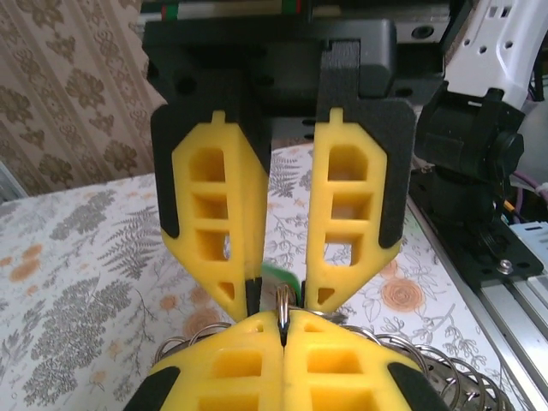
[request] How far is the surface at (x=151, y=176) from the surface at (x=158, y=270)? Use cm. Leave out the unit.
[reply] 25.5
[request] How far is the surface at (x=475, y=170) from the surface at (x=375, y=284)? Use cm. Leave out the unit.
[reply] 14.3
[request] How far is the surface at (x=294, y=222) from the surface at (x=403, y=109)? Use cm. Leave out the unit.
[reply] 35.6
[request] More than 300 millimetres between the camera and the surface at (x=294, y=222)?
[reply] Yes.
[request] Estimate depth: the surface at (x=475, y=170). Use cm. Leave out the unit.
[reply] 29.3
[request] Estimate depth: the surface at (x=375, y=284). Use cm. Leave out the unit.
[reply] 34.0
